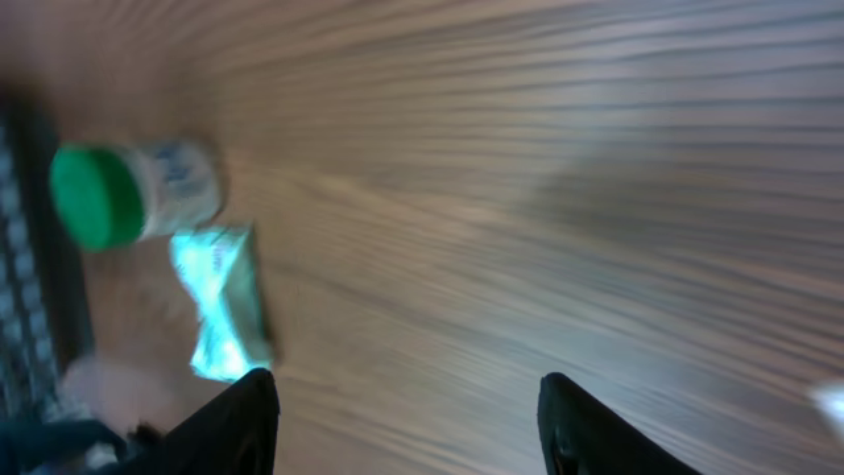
**Camera's-eye view: which sideways move, right or left, would carry the gripper clear of the green cap @ x=98, y=202?**
right

**For the green cap @ x=98, y=202 to stay on its side of the gripper but get farther away, must it move right or left in the camera's view?**
left

**If the robot turns its camera a little to the left, does the small bottle @ x=133, y=193 move toward the middle of the view?**
yes

